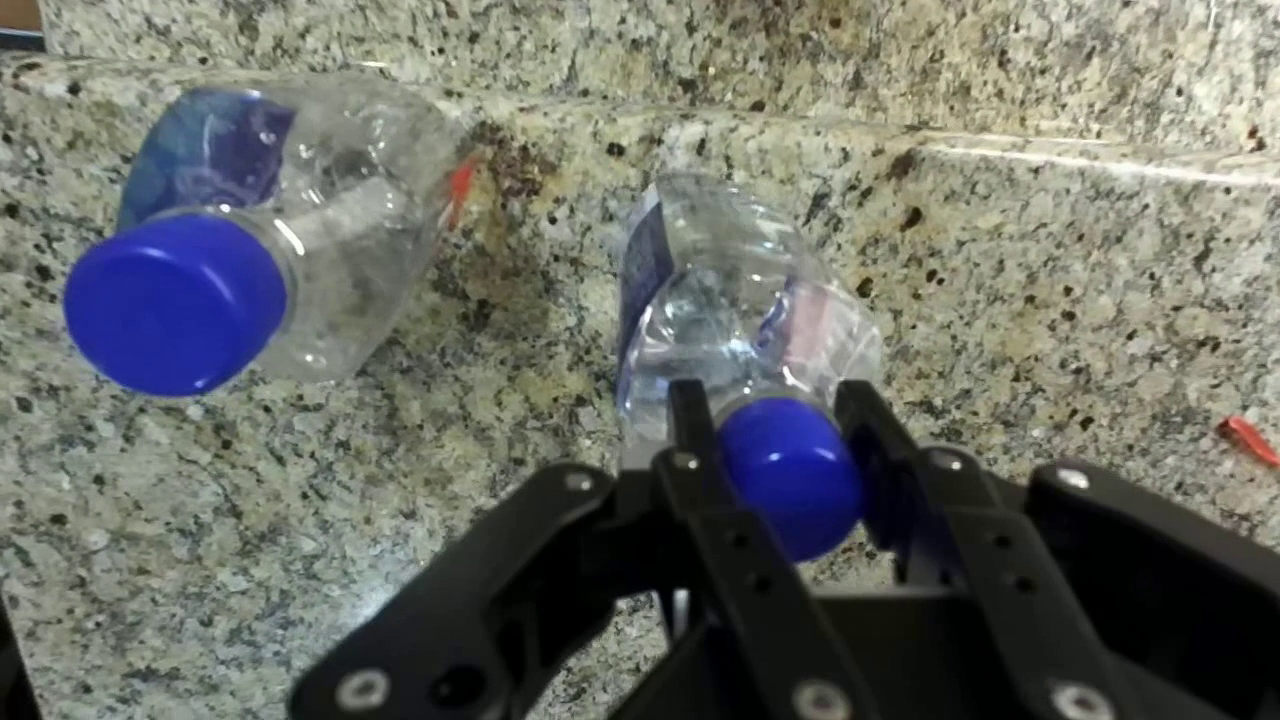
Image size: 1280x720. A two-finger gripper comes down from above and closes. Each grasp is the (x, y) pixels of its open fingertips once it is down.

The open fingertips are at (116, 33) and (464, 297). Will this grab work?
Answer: No

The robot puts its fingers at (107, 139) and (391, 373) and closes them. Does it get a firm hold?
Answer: Yes

